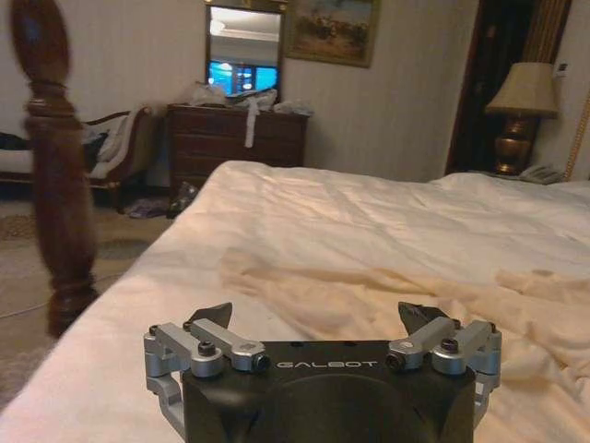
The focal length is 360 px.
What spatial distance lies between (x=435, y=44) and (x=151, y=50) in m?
2.718

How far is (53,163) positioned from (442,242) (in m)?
0.805

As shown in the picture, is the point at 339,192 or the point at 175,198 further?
the point at 175,198

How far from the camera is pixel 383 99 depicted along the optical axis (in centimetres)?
365.8

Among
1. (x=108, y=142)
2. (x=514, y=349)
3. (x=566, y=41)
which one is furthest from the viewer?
(x=108, y=142)

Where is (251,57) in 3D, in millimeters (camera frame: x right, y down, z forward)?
(-425, -1577, 3382)

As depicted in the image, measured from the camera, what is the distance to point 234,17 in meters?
3.264

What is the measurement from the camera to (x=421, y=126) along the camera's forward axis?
3.775 metres

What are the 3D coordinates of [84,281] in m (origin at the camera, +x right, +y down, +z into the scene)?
(-0.414, 0.108, 0.702)

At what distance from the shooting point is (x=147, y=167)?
331.4 cm

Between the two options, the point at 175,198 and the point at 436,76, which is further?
the point at 436,76

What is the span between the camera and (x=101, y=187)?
2.859 meters

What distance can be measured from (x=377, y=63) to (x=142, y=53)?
222.7 cm

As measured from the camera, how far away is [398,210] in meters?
1.110

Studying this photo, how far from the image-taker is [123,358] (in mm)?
351

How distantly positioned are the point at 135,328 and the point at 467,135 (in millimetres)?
3883

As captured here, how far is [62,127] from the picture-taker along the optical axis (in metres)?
0.613
